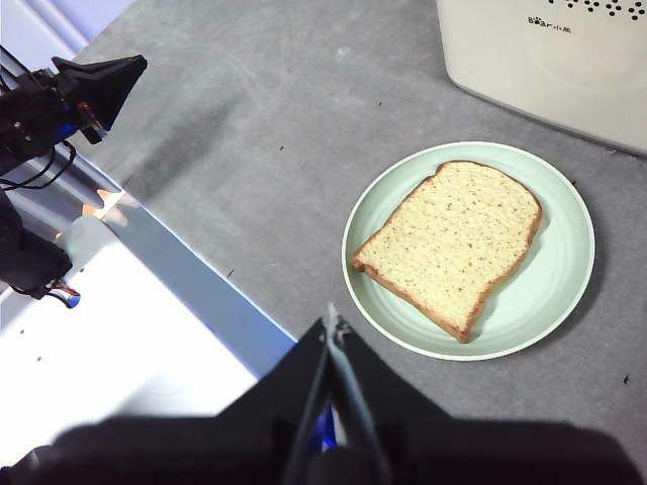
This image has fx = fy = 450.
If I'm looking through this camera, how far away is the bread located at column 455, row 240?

37.9 cm

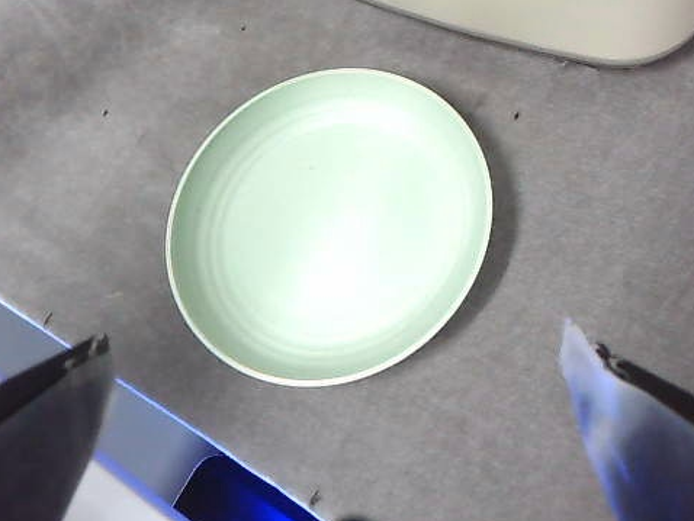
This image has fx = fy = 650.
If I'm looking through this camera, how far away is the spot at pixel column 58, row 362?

11.2 cm

